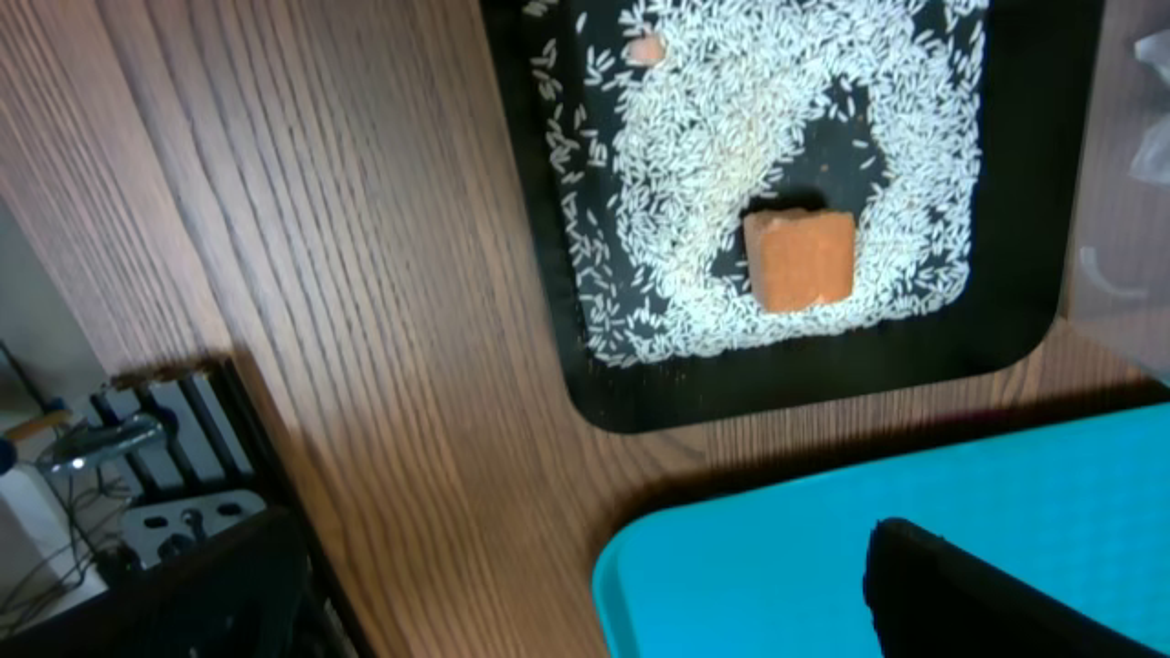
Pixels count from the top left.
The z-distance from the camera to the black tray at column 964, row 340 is 262 mm.
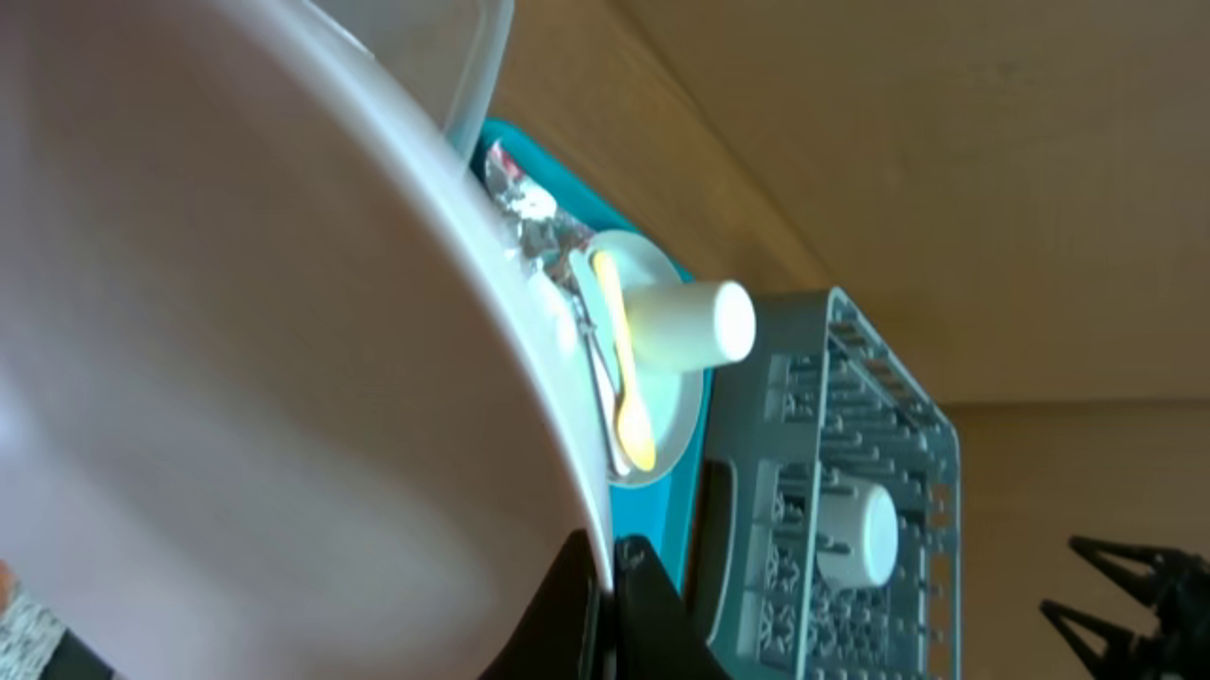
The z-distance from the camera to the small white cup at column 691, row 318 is 430 mm.
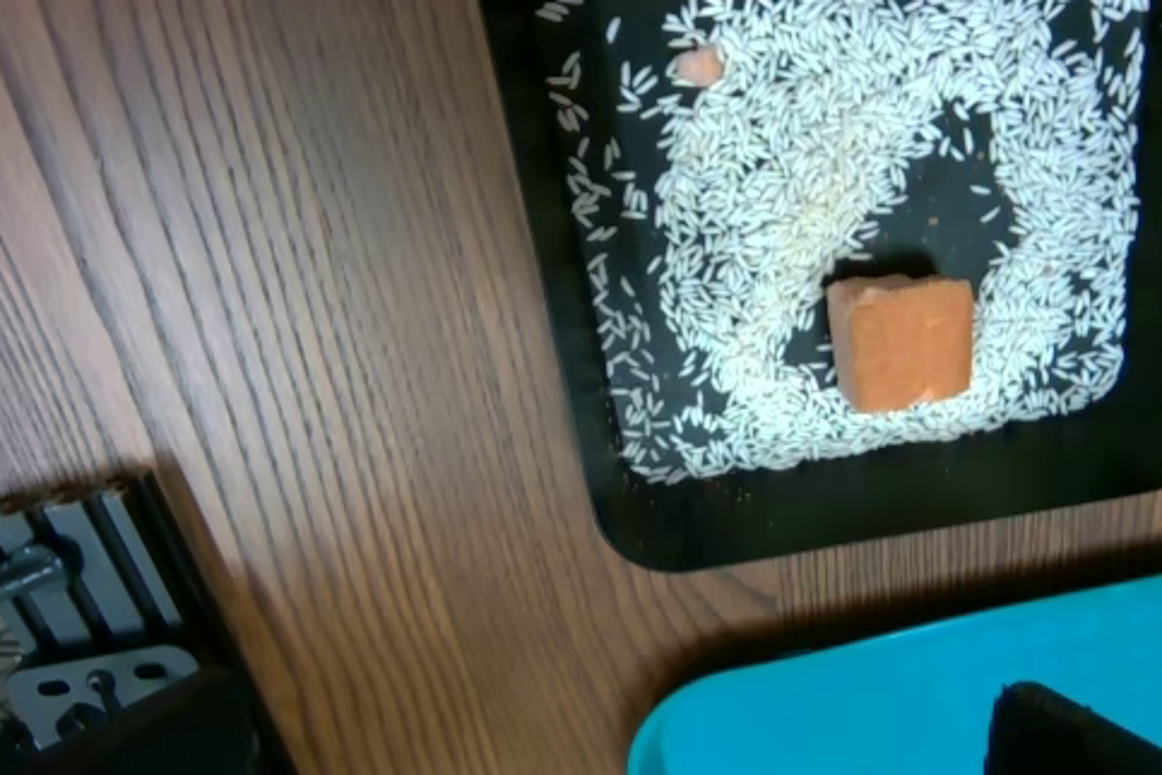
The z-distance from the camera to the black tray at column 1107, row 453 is 262 mm.
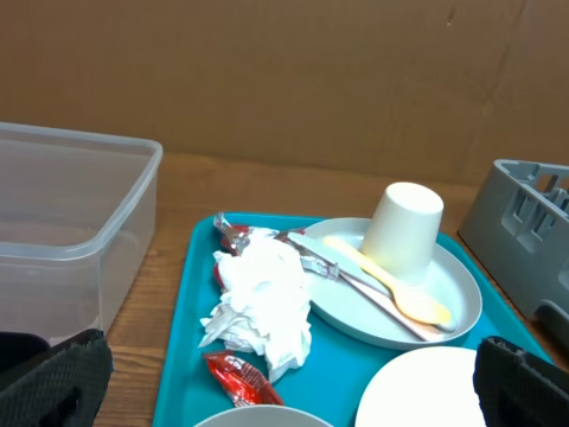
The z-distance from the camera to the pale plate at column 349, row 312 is 338 mm.
